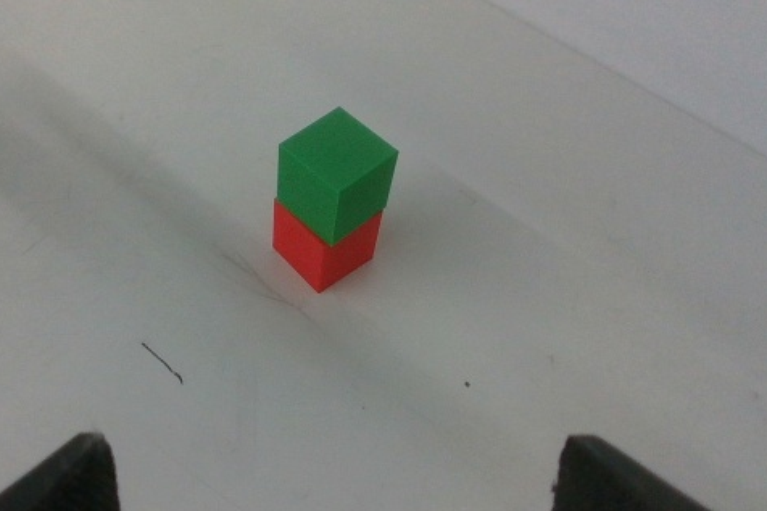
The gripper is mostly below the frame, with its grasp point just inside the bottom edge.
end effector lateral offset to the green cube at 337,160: 1.5 centimetres right
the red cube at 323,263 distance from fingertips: 34.4 centimetres
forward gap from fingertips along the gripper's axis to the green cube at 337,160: 31.0 centimetres
